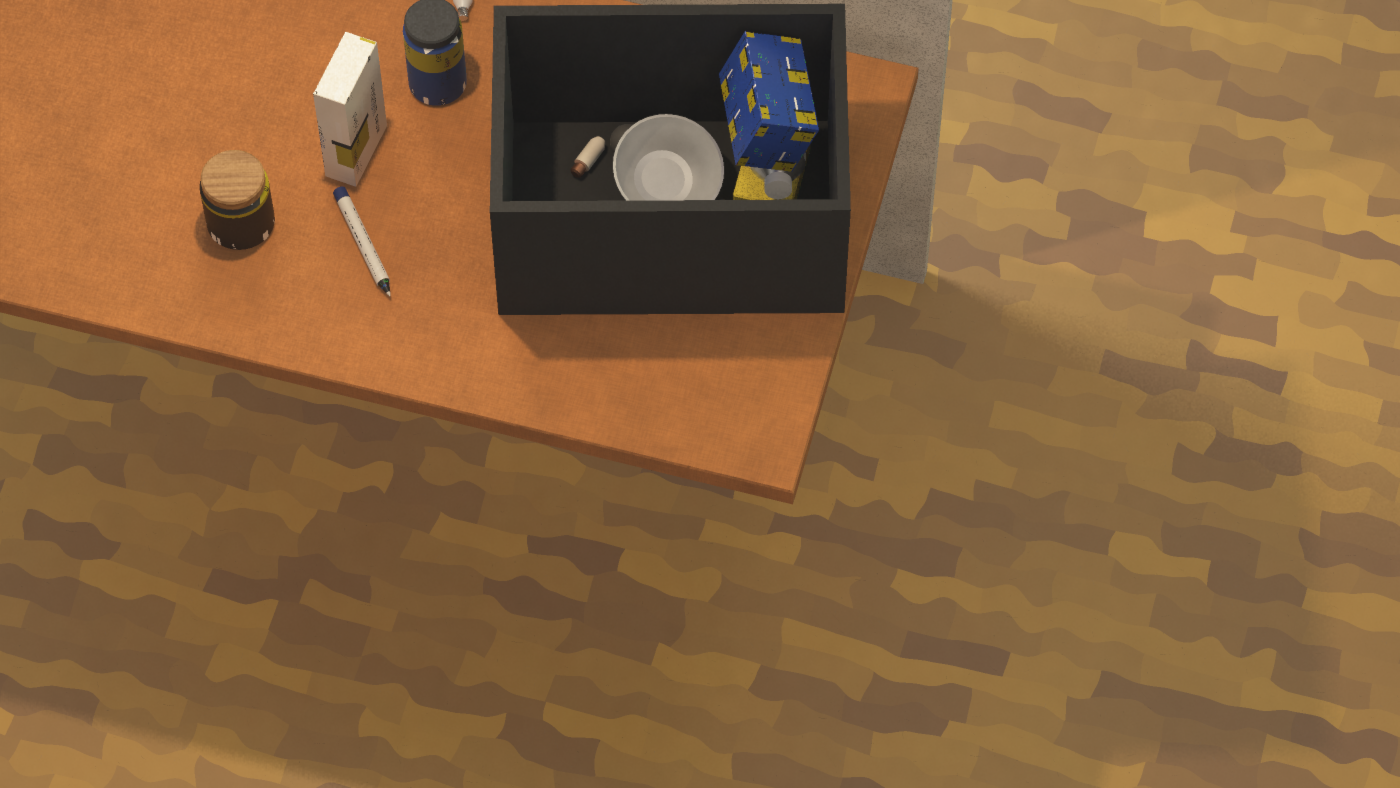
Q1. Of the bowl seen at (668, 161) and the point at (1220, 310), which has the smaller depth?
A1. the bowl seen at (668, 161)

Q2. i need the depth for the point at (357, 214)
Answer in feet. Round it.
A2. 15 ft

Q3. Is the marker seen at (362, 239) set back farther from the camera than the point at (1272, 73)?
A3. no

